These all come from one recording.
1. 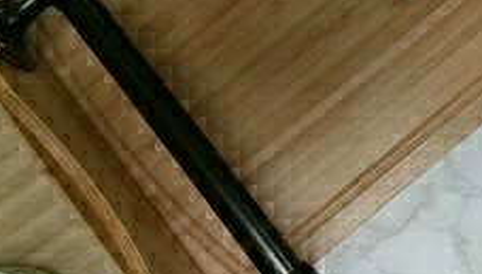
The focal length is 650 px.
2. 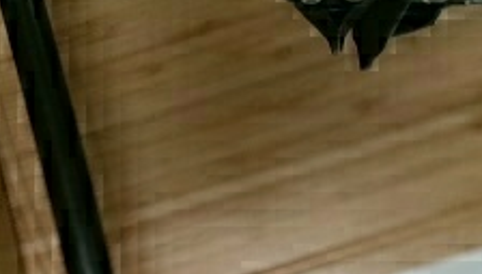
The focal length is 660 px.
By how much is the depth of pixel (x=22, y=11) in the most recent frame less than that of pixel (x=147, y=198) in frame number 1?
0.104 m.
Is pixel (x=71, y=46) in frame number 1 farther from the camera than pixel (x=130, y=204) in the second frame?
Yes.
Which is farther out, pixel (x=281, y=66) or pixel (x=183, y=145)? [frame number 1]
Pixel (x=281, y=66).
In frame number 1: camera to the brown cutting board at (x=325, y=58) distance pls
0.443 m.
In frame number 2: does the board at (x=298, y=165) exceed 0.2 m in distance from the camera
Yes.
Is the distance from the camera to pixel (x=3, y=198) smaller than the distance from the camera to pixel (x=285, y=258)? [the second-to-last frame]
No.
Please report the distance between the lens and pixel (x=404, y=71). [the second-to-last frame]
0.437 m.
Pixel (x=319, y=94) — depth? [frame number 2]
0.401 m.
